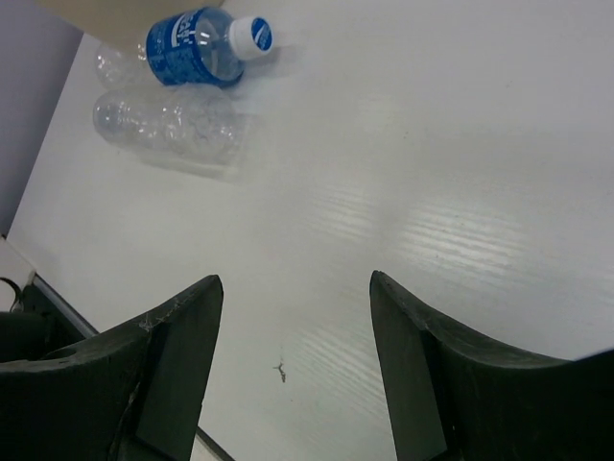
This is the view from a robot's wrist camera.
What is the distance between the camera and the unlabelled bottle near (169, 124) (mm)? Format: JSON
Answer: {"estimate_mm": 334}
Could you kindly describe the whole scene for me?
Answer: The view looks down on a mostly empty, pale, smooth surface with a small dark mark on it. Clear plastic bottles lie on their sides towards the upper left, one with a blue label and a white and blue cap. Two dark gripper fingers come in from the bottom of the picture.
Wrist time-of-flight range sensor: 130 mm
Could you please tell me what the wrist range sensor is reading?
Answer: 130 mm
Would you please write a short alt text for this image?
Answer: A robot gripper's dark fingers reach over a pale tabletop with plastic bottles lying near one corner.
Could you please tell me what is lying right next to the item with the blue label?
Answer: A clear plastic bottle without a label is lying right next to it.
